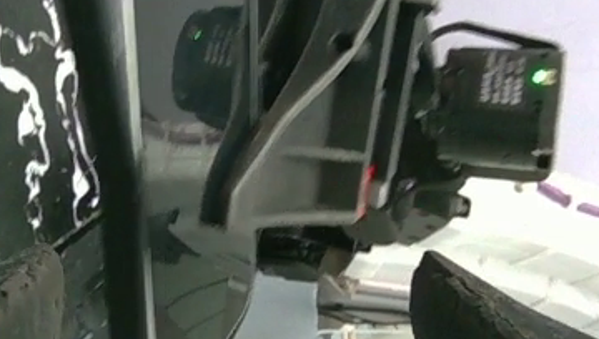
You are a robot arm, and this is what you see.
Pixel 67,193 has a depth from the camera of 44.6 cm.
Pixel 451,225 has a depth from the camera of 42.6 cm.
Pixel 408,34 has a depth from the camera of 27.8 cm.
Pixel 588,127 has a depth from the camera of 72.4 cm.
Pixel 293,198 has a depth from the camera of 24.4 cm.
Pixel 425,67 has a depth from the camera of 33.1 cm.
